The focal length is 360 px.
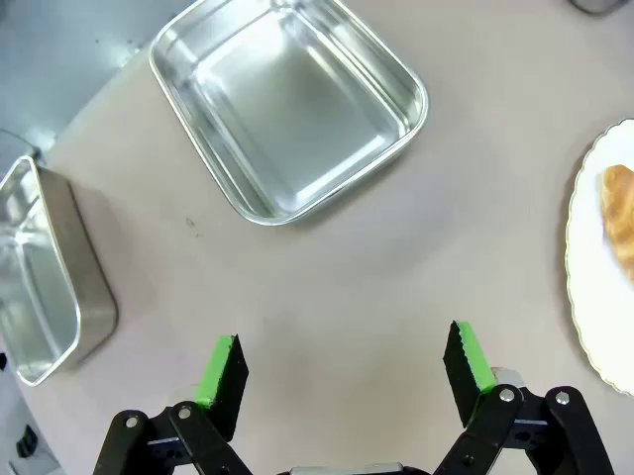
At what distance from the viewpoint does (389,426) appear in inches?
8.80

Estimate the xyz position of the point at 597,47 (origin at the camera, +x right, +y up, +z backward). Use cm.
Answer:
(24.8, 17.2, -21.1)

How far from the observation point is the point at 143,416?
8.7cm

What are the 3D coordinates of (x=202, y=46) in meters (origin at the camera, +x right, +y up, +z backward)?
(-0.090, 0.155, -0.245)

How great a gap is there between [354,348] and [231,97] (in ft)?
0.67

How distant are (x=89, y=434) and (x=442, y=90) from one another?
1.433 ft

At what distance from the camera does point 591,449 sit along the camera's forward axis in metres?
0.06

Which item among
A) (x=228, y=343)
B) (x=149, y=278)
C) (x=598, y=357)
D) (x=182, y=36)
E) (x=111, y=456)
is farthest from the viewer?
(x=149, y=278)

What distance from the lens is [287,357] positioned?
0.24m

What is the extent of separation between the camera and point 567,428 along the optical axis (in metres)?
0.07

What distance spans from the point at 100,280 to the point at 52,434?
0.22 meters

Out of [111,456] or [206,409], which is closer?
[111,456]

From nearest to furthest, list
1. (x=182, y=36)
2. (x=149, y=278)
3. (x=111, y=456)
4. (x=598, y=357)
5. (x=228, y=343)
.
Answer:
1. (x=111, y=456)
2. (x=228, y=343)
3. (x=598, y=357)
4. (x=182, y=36)
5. (x=149, y=278)

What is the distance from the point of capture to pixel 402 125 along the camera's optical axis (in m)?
0.23

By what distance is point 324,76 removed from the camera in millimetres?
246

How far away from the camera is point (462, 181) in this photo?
0.23 metres

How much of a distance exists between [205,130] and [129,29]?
5.657ft

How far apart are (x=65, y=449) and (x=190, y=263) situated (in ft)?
0.90

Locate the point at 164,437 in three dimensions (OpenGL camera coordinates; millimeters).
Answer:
(-44, -56, -86)

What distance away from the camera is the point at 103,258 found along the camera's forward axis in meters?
0.27

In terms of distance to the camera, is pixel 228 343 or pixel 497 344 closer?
pixel 228 343

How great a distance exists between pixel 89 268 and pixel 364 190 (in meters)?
0.22

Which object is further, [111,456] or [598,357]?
[598,357]
